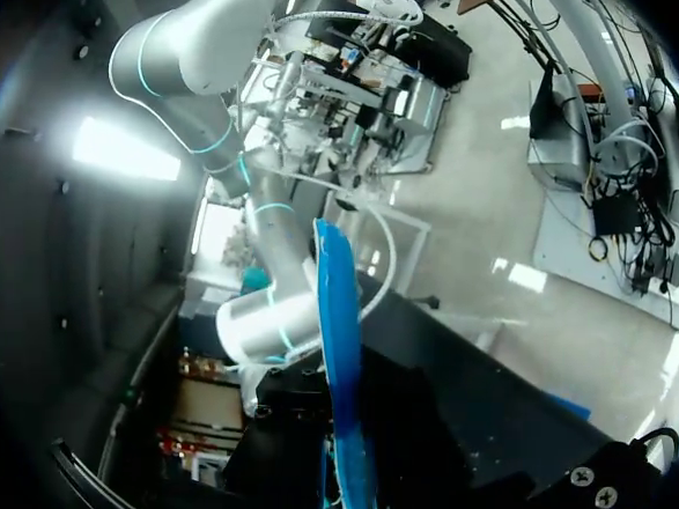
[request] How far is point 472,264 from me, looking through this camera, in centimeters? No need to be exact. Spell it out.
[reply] One hundred fourteen centimetres
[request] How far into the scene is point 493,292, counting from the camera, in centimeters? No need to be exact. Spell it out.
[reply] Ninety-eight centimetres
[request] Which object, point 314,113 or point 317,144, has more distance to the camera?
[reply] Point 317,144
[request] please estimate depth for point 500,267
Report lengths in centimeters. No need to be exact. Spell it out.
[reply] Ninety-seven centimetres
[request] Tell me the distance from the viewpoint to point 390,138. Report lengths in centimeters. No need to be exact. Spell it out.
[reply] Two hundred three centimetres
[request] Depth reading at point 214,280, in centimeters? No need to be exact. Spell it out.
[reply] Six hundred thirteen centimetres
